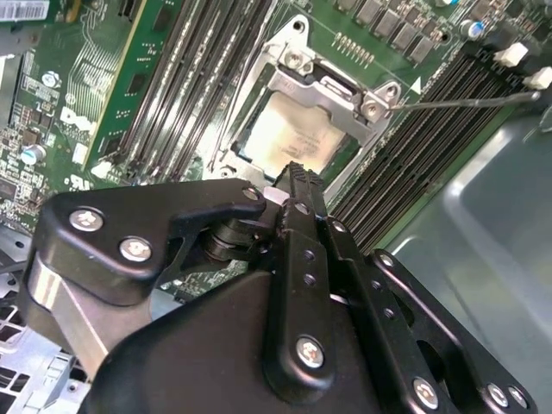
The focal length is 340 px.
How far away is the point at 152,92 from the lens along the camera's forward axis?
0.552ft

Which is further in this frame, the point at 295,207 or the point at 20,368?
the point at 20,368

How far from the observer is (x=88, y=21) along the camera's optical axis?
15.6cm

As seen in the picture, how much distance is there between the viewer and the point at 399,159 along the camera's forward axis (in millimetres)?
190

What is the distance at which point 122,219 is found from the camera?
0.074 metres

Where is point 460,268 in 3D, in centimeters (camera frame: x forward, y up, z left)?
(16.7, -3.1, -9.2)

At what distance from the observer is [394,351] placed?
0.071 m

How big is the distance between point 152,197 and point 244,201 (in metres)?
0.030

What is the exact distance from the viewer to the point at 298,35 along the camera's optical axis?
15.8 centimetres

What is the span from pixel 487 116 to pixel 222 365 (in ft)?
0.606

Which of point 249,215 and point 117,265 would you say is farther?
point 249,215

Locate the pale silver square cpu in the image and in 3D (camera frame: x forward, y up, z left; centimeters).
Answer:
(297,142), at (17.8, 3.3, -1.2)

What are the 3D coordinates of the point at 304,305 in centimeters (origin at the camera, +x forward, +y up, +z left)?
(7.3, -2.1, -0.7)

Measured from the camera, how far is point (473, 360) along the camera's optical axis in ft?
0.283

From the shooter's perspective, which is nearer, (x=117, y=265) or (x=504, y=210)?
(x=117, y=265)

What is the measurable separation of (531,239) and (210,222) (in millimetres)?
136

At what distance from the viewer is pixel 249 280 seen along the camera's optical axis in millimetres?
83

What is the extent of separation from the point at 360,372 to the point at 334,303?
0.021 metres
